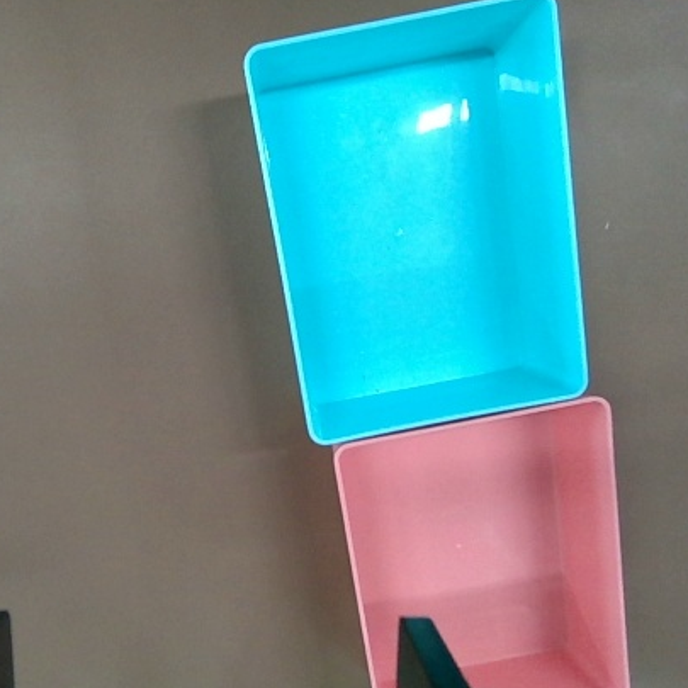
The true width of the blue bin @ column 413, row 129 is 0.255 meters.
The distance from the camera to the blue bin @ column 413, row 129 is 0.607 meters.
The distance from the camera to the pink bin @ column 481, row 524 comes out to 0.687 meters.
